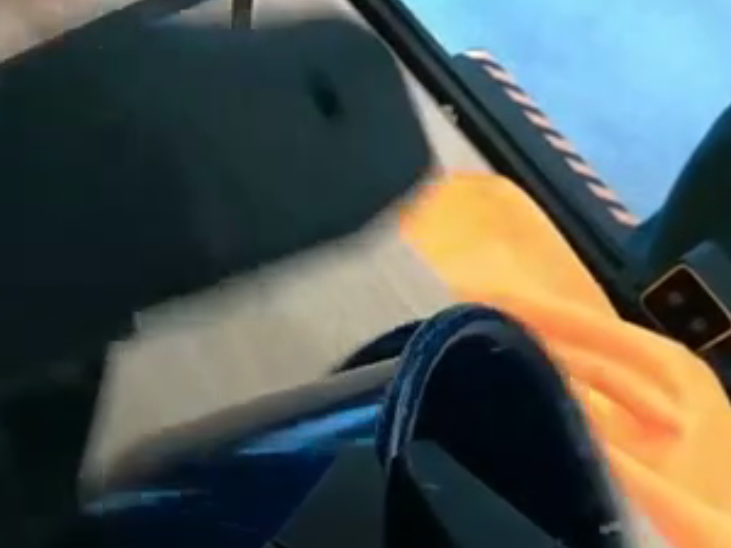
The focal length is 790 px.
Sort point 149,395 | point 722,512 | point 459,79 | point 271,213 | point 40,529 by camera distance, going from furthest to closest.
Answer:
point 459,79, point 722,512, point 149,395, point 40,529, point 271,213

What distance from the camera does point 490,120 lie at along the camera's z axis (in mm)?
512

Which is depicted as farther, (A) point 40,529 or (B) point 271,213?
(A) point 40,529

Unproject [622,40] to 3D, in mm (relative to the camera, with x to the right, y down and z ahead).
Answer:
(520, -474, 1696)

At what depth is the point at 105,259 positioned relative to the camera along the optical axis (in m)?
0.084

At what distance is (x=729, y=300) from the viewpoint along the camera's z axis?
16.44 inches

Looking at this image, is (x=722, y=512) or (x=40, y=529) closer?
(x=40, y=529)

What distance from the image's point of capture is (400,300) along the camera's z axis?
0.275m

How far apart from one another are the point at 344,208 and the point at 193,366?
0.177 m

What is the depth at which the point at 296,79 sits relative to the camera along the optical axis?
0.268ft

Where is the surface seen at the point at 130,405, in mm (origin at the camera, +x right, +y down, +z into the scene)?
(-74, 41, 240)

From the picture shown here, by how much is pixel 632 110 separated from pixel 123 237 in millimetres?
1643

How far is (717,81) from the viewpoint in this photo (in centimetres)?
168.2

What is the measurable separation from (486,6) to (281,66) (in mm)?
1698

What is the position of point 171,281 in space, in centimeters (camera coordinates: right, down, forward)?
(-2.0, 0.1, 8.1)

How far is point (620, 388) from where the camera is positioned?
1.364 feet

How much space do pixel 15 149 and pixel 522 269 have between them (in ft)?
1.273

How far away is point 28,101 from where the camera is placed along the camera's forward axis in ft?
0.279

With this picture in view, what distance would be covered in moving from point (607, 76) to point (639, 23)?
183 mm

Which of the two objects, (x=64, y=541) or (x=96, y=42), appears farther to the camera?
(x=64, y=541)

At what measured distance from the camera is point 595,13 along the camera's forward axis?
1.721 meters

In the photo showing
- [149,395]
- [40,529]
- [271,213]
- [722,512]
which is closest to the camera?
[271,213]
